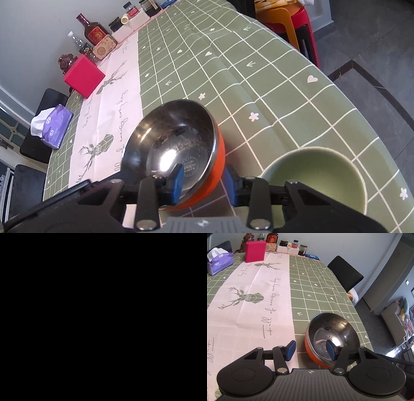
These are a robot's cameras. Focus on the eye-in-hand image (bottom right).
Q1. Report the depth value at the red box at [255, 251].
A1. around 364 mm

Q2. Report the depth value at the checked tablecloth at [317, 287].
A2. around 420 mm

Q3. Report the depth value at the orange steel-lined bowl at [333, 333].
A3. around 225 mm

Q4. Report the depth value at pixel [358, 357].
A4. around 82 mm

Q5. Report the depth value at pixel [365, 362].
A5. around 62 mm

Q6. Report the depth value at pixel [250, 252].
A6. around 353 mm

